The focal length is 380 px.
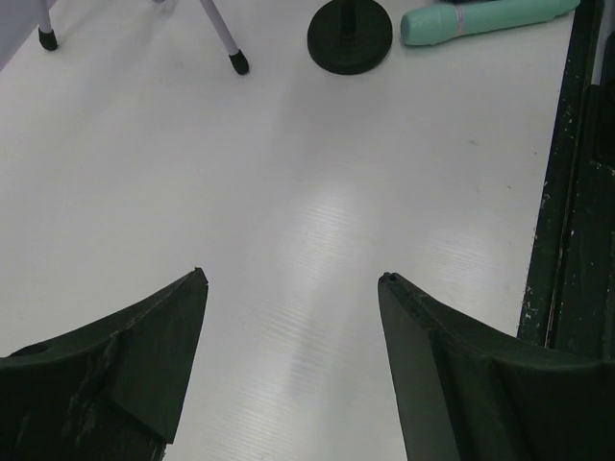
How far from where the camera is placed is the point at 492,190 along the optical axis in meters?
0.419

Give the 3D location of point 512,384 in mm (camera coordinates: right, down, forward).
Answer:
(29, 22, 54)

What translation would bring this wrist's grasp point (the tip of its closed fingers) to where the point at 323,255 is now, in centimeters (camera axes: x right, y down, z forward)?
(2.1, 0.3, 25.1)

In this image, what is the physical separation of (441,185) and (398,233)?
0.078 meters

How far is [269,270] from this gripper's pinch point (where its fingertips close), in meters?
0.251

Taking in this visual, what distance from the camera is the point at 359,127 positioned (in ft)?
1.484

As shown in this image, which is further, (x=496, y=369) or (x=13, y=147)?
(x=13, y=147)

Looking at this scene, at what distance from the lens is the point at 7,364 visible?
61 millimetres

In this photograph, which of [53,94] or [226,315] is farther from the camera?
[53,94]

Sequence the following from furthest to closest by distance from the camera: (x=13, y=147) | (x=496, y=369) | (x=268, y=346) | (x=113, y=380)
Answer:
(x=13, y=147) > (x=268, y=346) > (x=113, y=380) > (x=496, y=369)

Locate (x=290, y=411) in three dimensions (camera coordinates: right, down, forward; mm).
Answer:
(-18, 166, 351)

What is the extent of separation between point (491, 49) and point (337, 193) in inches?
11.40

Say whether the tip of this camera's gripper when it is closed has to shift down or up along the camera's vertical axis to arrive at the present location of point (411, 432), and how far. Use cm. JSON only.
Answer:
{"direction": "down", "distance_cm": 3.8}

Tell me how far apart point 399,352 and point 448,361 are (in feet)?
0.140

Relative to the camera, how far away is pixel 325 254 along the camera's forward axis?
0.401 metres

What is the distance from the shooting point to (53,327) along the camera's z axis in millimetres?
385

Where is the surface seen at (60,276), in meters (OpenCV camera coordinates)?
(-0.270, 0.044, 0.403)

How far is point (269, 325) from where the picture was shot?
37.8 centimetres

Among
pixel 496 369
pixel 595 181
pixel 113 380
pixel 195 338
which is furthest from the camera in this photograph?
pixel 595 181

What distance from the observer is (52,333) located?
15.06 inches

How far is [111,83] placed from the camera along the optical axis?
489mm

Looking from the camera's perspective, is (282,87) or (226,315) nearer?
(226,315)

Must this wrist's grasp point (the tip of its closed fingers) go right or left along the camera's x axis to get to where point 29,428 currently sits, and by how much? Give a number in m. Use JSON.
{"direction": "left", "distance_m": 0.038}

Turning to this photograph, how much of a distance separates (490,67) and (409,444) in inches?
19.71

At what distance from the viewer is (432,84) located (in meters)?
0.470

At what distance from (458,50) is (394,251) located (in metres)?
0.291

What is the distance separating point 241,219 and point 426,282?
20.9 cm
